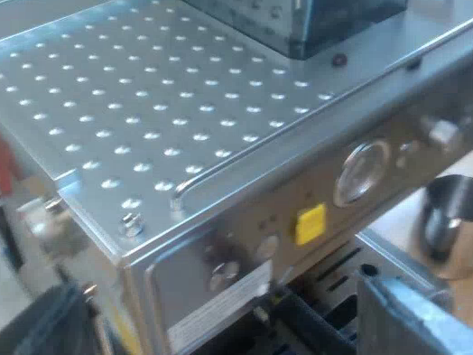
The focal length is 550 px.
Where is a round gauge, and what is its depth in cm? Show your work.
Pixel: (363, 172)
Opposite edges: (341, 206), (381, 140)
Apparent size = sqrt((381 - 341)^2 + (206 - 140)^2) = 77 px
Real size: about 4.4 cm
Distance from the camera = focal length * real size / apparent size = 550 * 4.4 / 77 = 31.4 cm
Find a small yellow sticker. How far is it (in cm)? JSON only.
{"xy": [310, 224], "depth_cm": 30.5}
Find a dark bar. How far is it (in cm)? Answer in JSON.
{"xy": [310, 329], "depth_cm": 48.6}
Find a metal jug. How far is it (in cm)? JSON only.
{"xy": [450, 220], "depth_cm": 56.0}
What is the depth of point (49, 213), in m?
0.269
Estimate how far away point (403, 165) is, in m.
0.348
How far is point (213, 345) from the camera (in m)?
0.484
